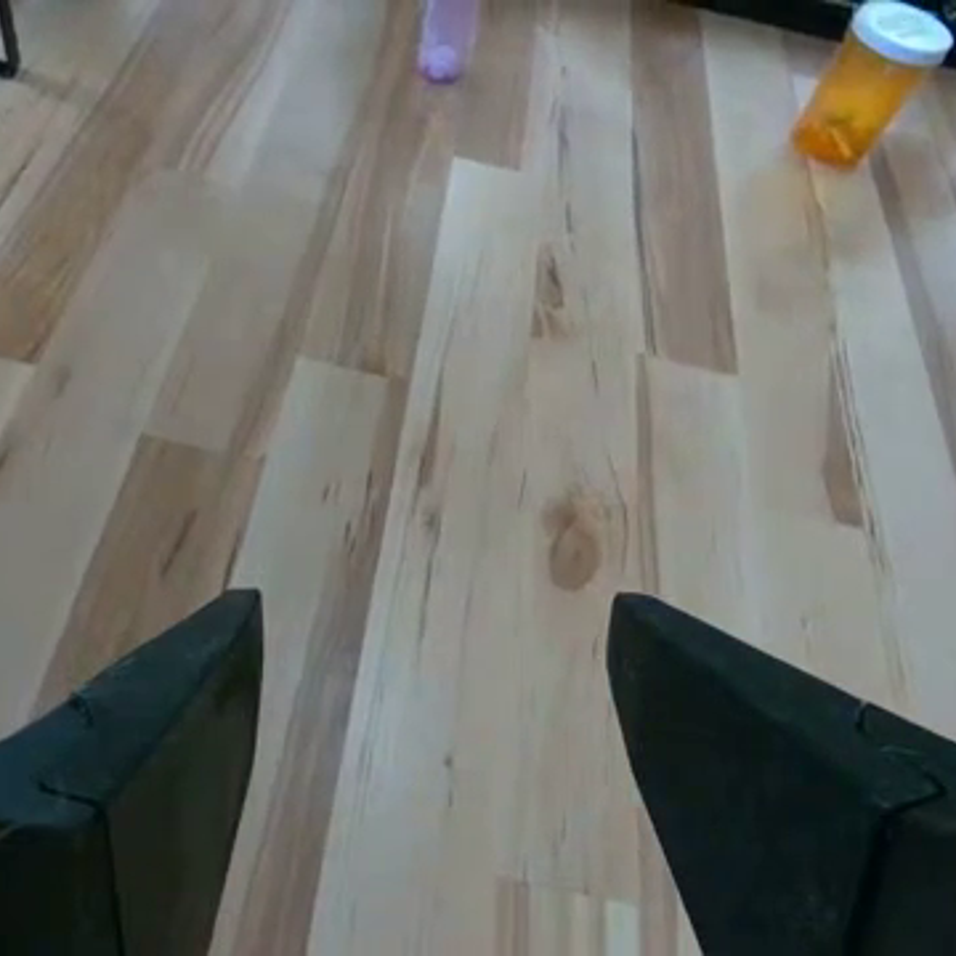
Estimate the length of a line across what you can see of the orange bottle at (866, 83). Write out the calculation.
True span ≈ 3.9 cm
Opposite edges: (831, 64), (901, 102)
Apparent span = sqrt((901 - 831)^2 + (102 - 64)^2) = 80 px
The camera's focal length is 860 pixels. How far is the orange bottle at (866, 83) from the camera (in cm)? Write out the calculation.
Depth = focal length * true span / apparent span = 860 * 3.9 / 80 = 41.9 cm
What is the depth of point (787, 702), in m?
0.07
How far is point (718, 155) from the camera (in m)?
0.45
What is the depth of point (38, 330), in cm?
31.9
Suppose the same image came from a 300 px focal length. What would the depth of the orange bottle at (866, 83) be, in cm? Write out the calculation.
Depth = focal length * true span / apparent span = 300 * 3.9 / 80 = 14.6 cm
